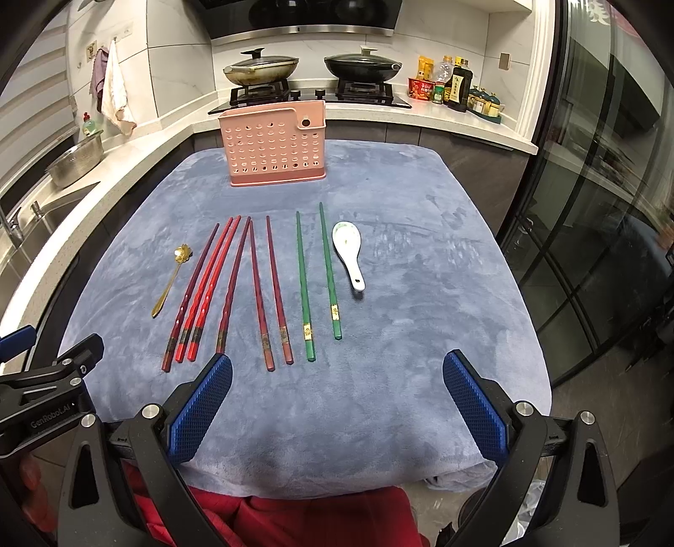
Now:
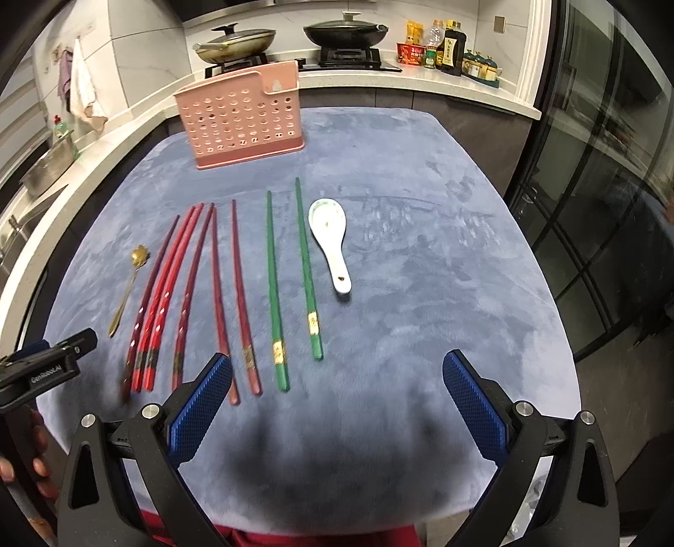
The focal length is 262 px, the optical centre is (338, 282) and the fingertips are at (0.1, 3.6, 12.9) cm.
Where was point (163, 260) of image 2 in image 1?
[206, 259]
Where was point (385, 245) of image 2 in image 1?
[390, 260]
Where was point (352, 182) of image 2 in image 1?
[365, 210]
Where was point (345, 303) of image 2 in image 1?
[359, 300]
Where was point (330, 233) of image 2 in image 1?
[349, 249]
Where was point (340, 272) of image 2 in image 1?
[357, 276]
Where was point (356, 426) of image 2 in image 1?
[364, 388]
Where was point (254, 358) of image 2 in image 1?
[287, 336]
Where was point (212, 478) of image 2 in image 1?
[244, 430]
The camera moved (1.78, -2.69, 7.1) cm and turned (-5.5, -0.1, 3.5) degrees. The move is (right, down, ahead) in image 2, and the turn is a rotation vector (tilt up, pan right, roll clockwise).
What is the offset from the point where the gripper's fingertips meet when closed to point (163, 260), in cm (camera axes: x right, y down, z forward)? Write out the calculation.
Match in image 1: (206, 259)
Lens distortion: too large to triangulate
Estimated depth ≈ 25.3 cm
Right of the camera ≈ -20.3 cm
Down from the camera ≈ -2.6 cm
From the fingertips = (right, down, depth) − fingertips = (-20.3, -2.6, 25.3) − (0.1, 3.6, 12.9) = (-20.4, -6.2, 12.4) cm
Would closing now pinch that exact spot? no
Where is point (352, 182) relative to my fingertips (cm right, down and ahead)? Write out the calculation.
Match in image 1: (365, 210)
Lens distortion: small
With the camera's turn undone = (365, 210) rotated by (5.5, 0.1, -3.5) degrees = (361, 181)
Shift in x = 361 − 352 = 9 px, too small to triangulate
Estimated depth ≈ 31.7 cm
Right of the camera ≈ 1.8 cm
Down from the camera ≈ -12.8 cm
From the fingertips = (right, down, depth) − fingertips = (1.8, -12.8, 31.7) − (0.1, 3.6, 12.9) = (1.7, -16.4, 18.8) cm
Would closing now pinch that exact spot? no
